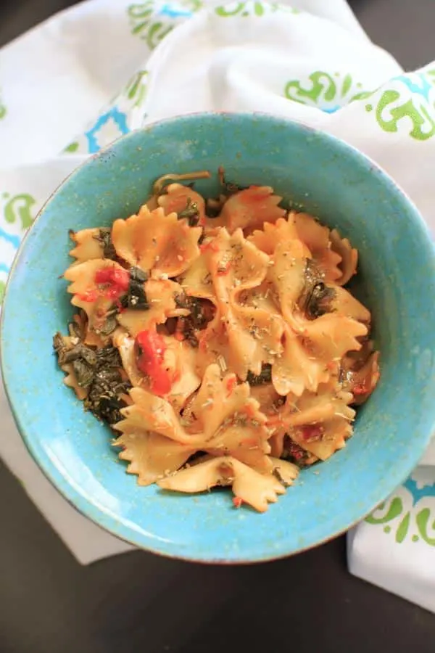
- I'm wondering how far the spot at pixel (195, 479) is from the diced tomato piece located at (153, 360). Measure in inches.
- 1.6 inches.
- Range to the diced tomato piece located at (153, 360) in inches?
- 12.9 inches.
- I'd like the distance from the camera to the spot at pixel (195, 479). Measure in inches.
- 12.7 inches.
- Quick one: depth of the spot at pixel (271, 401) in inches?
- 13.2 inches.
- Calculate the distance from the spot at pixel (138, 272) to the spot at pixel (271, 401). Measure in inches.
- 2.5 inches.
